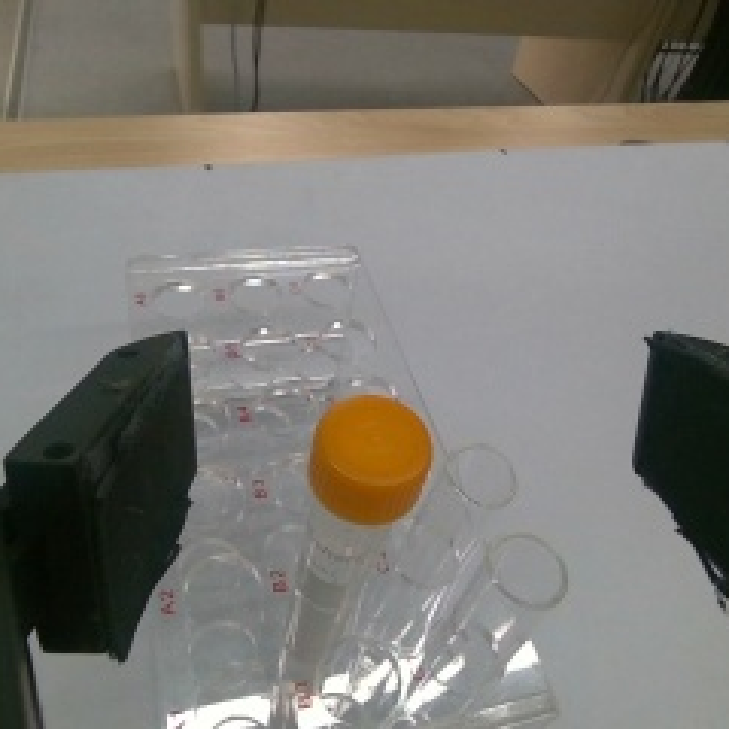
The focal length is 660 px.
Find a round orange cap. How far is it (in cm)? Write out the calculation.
Position in the image: (375, 451)
Edges: (370, 396), (370, 523)
Apparent size = 523 - 396 = 127 px
Actual size ~ 2.2 cm
Distance = focal length * actual size / apparent size = 660 * 2.2 / 127 = 11.4 cm
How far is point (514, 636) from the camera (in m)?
0.15
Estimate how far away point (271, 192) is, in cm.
37.7
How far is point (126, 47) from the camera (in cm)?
205.4
